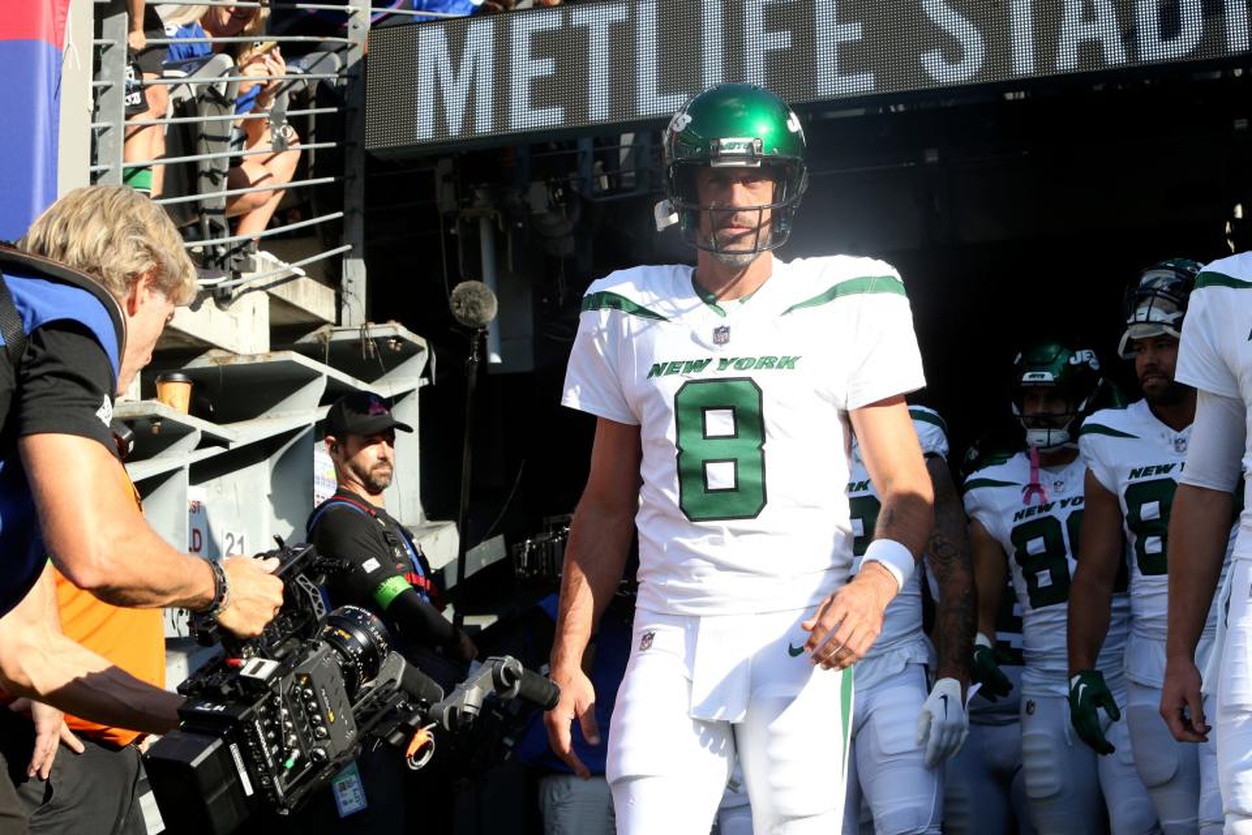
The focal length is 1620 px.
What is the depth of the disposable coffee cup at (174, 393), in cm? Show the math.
Opposite edges: (179, 372), (179, 411)
True size ~ 14.5 cm
Apparent size = 411 - 372 = 39 px
Depth = focal length * true size / apparent size = 1620 * 14.5 / 39 = 602.3 cm
